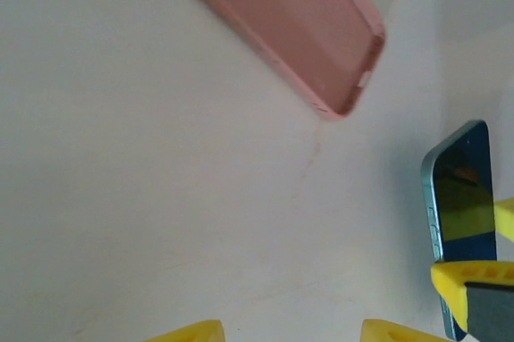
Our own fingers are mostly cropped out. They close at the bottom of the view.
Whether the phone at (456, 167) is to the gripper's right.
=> yep
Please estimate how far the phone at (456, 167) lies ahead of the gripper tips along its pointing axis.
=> 133 mm
